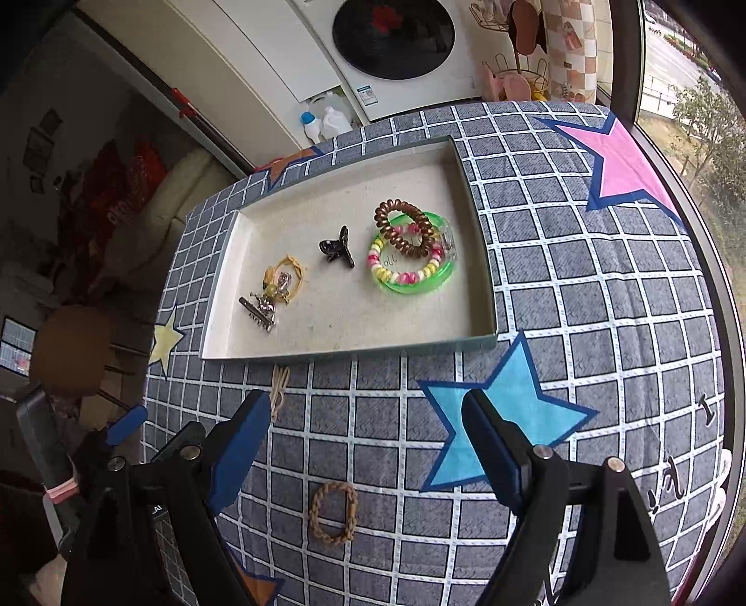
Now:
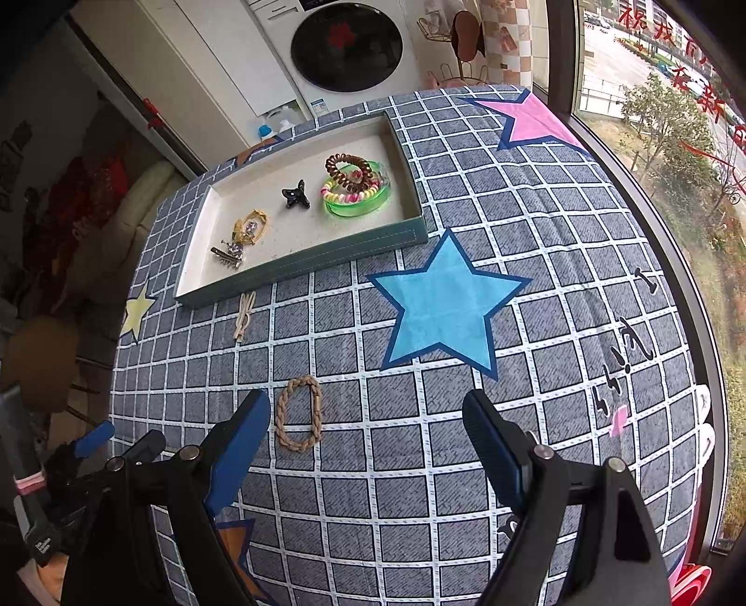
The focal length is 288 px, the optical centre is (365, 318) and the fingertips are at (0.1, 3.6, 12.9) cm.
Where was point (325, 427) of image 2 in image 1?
[358, 529]
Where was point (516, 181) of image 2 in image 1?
[607, 266]
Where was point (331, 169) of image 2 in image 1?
[382, 223]
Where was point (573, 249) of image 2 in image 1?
[650, 373]
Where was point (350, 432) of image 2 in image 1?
[381, 539]
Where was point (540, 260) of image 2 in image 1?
[613, 388]
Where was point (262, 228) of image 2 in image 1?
[297, 284]
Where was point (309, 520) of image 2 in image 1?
[334, 593]
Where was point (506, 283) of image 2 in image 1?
[571, 415]
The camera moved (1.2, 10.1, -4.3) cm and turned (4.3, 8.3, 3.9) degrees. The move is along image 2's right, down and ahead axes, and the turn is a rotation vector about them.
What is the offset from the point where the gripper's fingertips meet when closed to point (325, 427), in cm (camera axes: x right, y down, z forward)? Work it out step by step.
In image 1: (358, 529)
Lens distortion: too large to triangulate
Depth ≈ 21.6 cm
Right of the camera ≈ -3.2 cm
Down from the camera ≈ 8.7 cm
From the fingertips = (right, down, depth) − fingertips = (-3.2, 8.7, 21.6) − (0.1, 3.6, 12.9) = (-3.3, 5.1, 8.7) cm
Between the fingers? no
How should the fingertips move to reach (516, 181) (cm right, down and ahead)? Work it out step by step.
In image 1: (607, 266)
Lens distortion: too large to triangulate
Depth ≈ 24.4 cm
Right of the camera ≈ 15.8 cm
Down from the camera ≈ -14.2 cm
From the fingertips = (right, down, depth) − fingertips = (15.8, -14.2, 24.4) − (0.1, 3.6, 12.9) = (15.7, -17.8, 11.5) cm
Between the fingers? no
